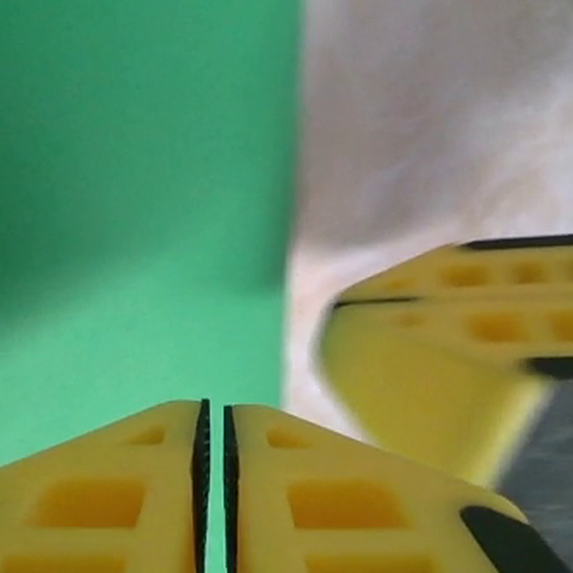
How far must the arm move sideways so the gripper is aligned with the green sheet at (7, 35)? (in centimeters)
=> left 3.1 centimetres
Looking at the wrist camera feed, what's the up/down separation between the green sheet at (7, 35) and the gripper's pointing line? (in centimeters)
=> up 4.9 centimetres
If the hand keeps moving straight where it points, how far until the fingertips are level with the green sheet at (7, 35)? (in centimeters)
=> around 2.8 centimetres
